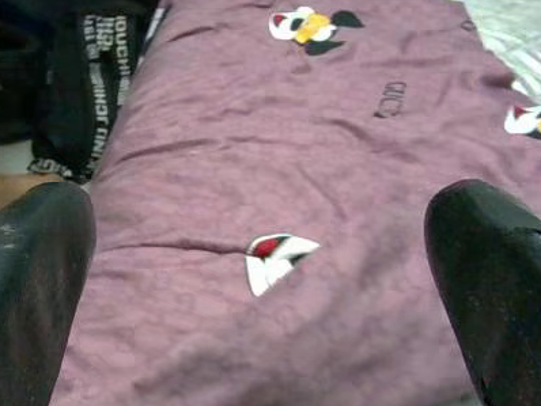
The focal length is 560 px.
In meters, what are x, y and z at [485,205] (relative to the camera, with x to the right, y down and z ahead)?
(0.033, 0.000, 0.088)

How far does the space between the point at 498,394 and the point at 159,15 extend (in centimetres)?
97.7

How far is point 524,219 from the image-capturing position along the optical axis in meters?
0.082

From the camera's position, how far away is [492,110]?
1.897 feet

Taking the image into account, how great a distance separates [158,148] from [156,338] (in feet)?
0.751

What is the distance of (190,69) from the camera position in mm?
643

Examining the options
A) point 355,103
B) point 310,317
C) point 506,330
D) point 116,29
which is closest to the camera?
point 506,330

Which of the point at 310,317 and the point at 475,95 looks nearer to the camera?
the point at 310,317

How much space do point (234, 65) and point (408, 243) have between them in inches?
15.88

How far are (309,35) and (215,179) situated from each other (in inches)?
14.19

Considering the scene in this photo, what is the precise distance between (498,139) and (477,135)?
1.8cm

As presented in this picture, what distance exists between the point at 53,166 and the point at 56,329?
110.4 cm

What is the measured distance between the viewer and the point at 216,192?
44.3 centimetres

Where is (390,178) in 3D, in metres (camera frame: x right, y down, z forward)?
(0.100, -0.021, 0.475)

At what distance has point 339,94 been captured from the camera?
0.602m

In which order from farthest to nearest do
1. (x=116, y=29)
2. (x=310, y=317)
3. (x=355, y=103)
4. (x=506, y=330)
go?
1. (x=116, y=29)
2. (x=355, y=103)
3. (x=310, y=317)
4. (x=506, y=330)

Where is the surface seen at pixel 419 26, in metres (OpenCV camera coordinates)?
(0.206, -0.247, 0.776)

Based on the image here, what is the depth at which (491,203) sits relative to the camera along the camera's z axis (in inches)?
3.48

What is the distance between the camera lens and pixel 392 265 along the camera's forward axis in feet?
0.996

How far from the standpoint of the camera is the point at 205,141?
0.503 metres

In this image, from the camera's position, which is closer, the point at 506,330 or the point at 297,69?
the point at 506,330

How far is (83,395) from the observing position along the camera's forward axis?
0.897 ft

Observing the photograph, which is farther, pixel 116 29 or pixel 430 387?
pixel 116 29
